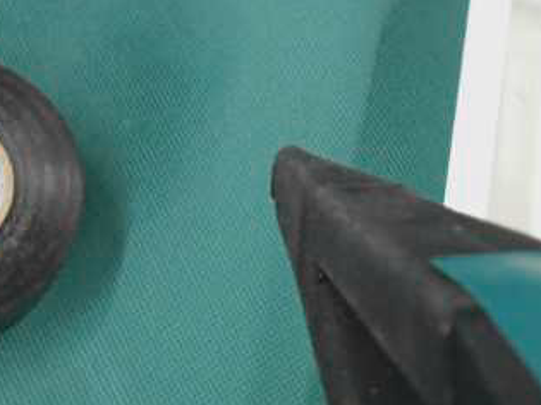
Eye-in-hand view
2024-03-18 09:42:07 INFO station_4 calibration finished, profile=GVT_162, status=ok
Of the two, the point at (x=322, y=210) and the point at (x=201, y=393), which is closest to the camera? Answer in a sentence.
The point at (x=322, y=210) is closer.

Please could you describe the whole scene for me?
A black roll with a pale centre sits at the left on a green, fabric-like surface. A dark gripper part with a teal patch reaches in from the lower right. A white edge runs along the right side of the photo.

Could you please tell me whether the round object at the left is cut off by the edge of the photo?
Yes, it is cut off.

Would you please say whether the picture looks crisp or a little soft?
A little soft

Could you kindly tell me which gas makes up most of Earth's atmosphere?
Nitrogen

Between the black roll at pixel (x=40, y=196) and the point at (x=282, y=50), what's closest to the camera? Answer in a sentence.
It looks like the black roll at pixel (x=40, y=196) is nearer.

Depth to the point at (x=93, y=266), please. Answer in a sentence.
The camera is 27.9 cm from the point at (x=93, y=266).

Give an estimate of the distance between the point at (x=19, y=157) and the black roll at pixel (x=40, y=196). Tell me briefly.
~1.1 cm

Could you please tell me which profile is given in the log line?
The profile given in the log line is GVT_162.

